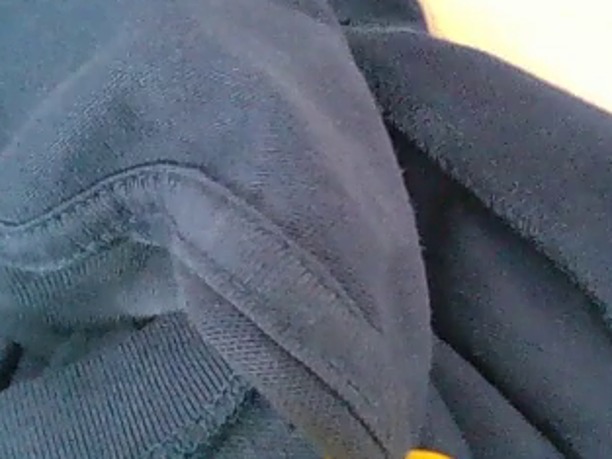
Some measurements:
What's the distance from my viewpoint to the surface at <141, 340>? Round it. 11 centimetres
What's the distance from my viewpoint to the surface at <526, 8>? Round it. 14 centimetres
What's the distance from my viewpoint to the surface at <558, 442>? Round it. 12 centimetres
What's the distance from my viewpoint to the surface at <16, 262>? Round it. 12 centimetres
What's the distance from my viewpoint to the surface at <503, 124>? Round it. 13 centimetres
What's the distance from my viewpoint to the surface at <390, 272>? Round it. 9 centimetres
